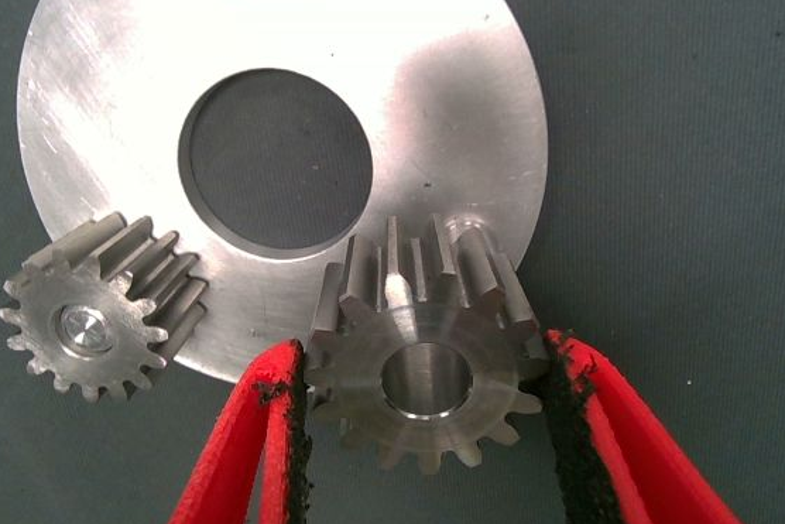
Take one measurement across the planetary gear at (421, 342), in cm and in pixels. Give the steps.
Real span ≈ 3.9 cm
Edge pixels: (312, 323), (548, 365)
Span in pixels = √((548 - 312)² + (365 - 323)²) = 240 px
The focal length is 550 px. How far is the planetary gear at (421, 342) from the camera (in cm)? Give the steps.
Distance from the camera = focal length · real span / span in pixels = 550 · 3.9 / 240 = 8.9 cm
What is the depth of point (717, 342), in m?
0.15
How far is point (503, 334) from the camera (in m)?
0.09
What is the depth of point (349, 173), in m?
0.14
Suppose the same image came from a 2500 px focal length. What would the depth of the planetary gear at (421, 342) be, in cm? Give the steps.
Distance from the camera = focal length · real span / span in pixels = 2500 · 3.9 / 240 = 40.6 cm
